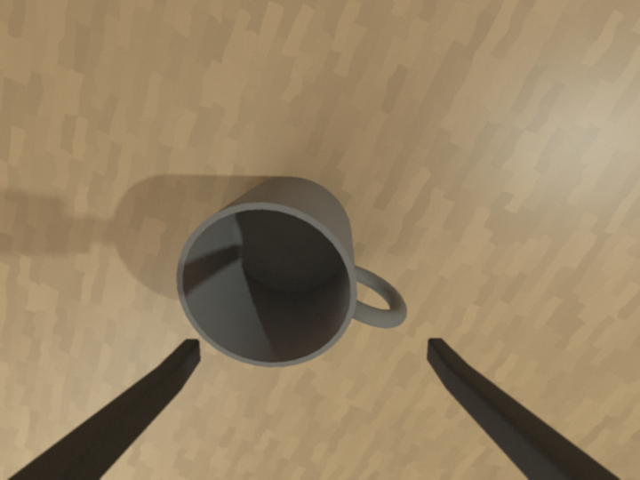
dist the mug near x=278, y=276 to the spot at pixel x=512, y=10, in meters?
Looks like 0.217m.

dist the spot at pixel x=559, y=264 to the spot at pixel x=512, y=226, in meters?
Looks like 0.046m.

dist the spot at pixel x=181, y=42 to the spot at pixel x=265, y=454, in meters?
Looks like 0.336m.

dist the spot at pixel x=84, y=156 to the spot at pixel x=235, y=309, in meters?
Looks like 0.151m.

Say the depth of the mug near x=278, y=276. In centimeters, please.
Maybe 24.6cm.

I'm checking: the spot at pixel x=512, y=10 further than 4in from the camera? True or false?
true

